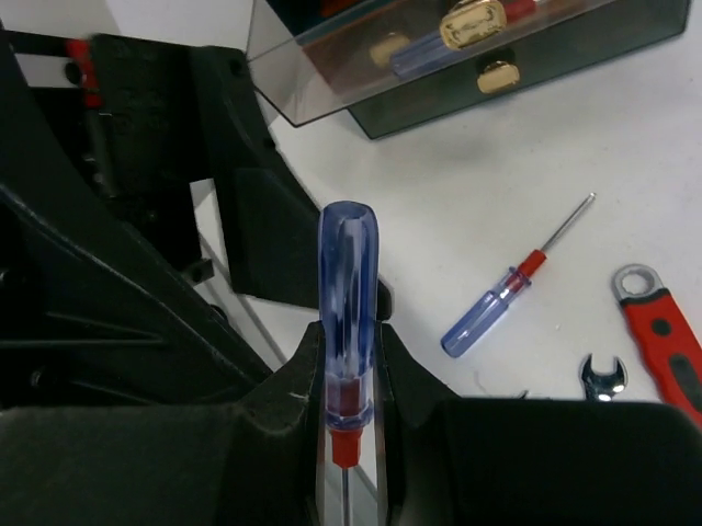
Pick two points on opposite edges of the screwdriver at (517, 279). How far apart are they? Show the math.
Real size ~ 18.1 cm
Edge pixels: (447, 351), (589, 206)
Apparent size = sqrt((589 - 447)**2 + (351 - 206)**2) = 203 px
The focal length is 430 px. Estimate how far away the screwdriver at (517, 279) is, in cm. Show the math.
Distance from the camera = focal length * real size / apparent size = 430 * 18.1 / 203 = 38.3 cm
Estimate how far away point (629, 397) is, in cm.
31.2
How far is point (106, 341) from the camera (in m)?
0.110
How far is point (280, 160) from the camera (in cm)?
16.7
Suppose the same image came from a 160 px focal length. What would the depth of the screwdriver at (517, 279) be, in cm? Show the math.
Distance from the camera = focal length * real size / apparent size = 160 * 18.1 / 203 = 14.3 cm
